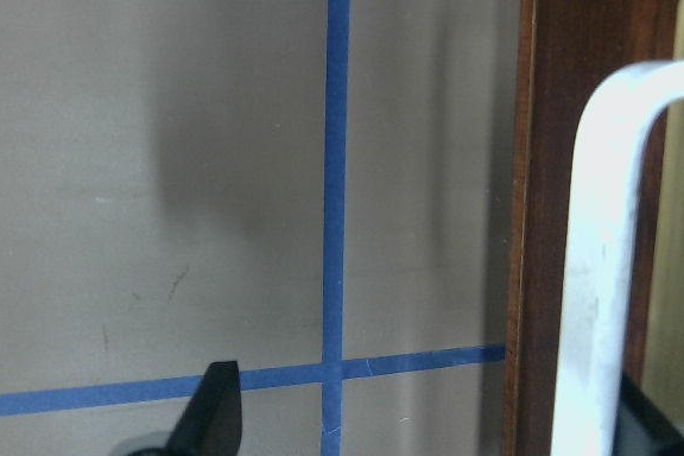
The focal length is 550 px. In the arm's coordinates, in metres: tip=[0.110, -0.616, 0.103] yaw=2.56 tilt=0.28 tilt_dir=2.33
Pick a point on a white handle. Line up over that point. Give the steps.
White handle: pixel (603, 244)
Spot straight below the gripper: (326, 258)
Error right in the picture ≈ 0.041 m
Error up in the picture ≈ 0.043 m
Picture right, in the arm's axes = (cos(yaw), sin(yaw)) = (cos(2.56), sin(2.56)) = (-0.836, 0.549)
Picture up, in the arm's axes = (-sin(yaw), cos(yaw)) = (-0.549, -0.836)
Move = error right × picture right + error up × picture up = 0.041 × (-0.836, 0.549) + 0.043 × (-0.549, -0.836) = (-0.058, -0.013) m
New position = tip + move = (0.110, -0.616) + (-0.058, -0.013) = (0.052, -0.629) m
Length of the move = √((-0.058)² + (-0.013)²) = 0.059 m
Already lined up (within 0.02 m)? 0.059 ≥ 0.02, so no
